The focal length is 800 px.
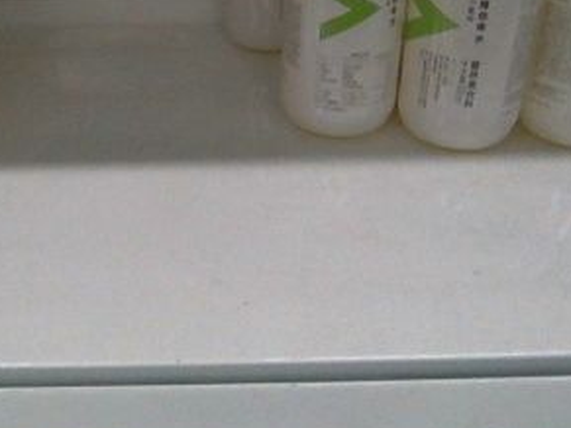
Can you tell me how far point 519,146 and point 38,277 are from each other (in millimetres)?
265

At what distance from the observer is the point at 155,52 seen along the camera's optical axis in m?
0.54

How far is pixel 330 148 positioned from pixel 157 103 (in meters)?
0.12

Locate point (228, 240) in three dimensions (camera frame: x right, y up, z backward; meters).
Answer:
(-0.027, -0.012, -0.370)

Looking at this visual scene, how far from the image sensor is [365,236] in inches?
14.75

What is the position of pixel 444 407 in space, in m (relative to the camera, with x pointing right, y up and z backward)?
(0.060, -0.074, -0.317)

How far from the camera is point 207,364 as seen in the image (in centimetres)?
30.6

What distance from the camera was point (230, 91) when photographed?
492mm

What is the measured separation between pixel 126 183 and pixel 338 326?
0.474 ft

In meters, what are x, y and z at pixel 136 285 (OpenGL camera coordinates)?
(-0.065, -0.031, -0.341)

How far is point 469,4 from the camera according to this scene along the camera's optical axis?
38.2cm

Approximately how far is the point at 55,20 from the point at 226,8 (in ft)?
0.43

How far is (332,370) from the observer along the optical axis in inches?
12.22

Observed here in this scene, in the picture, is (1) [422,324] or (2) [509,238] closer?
(1) [422,324]

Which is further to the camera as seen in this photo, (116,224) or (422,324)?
(116,224)

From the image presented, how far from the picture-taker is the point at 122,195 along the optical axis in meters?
0.40

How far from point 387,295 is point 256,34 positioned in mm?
248

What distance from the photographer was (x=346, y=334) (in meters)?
0.32

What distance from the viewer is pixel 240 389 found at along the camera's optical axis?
1.002ft

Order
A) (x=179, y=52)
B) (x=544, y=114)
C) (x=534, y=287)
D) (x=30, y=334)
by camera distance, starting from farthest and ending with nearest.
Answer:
(x=179, y=52)
(x=544, y=114)
(x=534, y=287)
(x=30, y=334)

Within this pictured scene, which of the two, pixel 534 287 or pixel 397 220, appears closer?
pixel 534 287

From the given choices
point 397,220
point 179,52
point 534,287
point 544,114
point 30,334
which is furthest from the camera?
point 179,52
